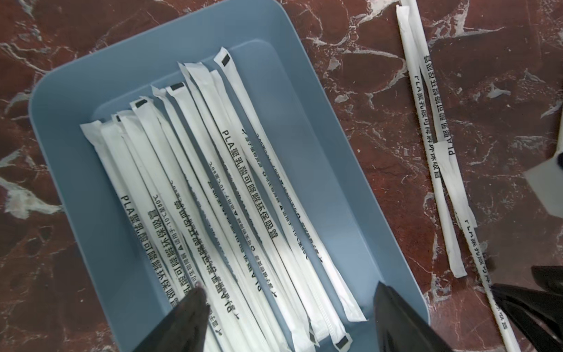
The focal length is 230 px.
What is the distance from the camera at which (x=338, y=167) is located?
19.4 centimetres

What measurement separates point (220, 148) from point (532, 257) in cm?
29.0

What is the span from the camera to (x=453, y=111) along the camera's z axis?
211 millimetres

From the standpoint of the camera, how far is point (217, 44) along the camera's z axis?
19.5 cm

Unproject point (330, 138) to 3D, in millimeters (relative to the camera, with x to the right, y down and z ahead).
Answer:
(40, -29, 186)

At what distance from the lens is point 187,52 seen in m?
0.189

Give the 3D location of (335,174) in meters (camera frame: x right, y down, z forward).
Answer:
(0.046, -0.002, 0.198)

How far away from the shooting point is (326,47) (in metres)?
0.210

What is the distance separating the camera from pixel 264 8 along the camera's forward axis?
17.9 centimetres

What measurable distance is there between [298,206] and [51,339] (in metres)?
0.207

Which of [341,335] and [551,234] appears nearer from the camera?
[341,335]

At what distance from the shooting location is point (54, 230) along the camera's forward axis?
19.0 cm

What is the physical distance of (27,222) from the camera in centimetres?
19.0

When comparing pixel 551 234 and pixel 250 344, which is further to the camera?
pixel 551 234

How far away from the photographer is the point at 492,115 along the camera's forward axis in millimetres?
212

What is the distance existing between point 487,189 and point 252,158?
215 mm

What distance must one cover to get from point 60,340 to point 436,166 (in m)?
0.328

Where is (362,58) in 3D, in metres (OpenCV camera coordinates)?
(0.076, -0.104, 0.211)

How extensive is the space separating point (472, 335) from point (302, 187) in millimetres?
187

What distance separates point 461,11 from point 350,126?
0.164 metres
